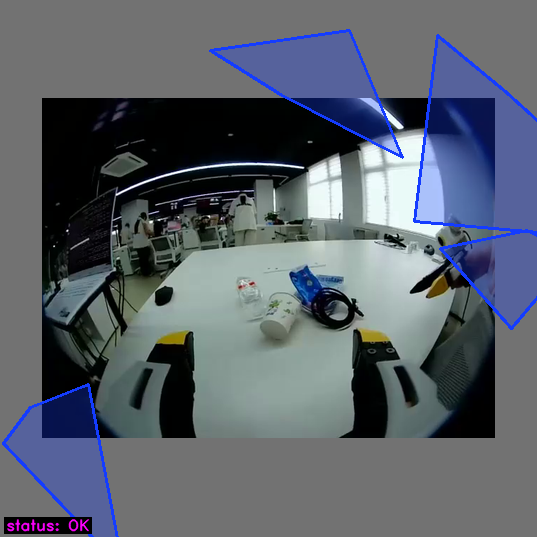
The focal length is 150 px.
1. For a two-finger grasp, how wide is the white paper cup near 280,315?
5.5 centimetres
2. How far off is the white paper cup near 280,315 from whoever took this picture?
25.6 centimetres
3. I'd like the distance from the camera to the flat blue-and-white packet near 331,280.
46.6 centimetres
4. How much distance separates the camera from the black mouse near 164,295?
37.5 centimetres
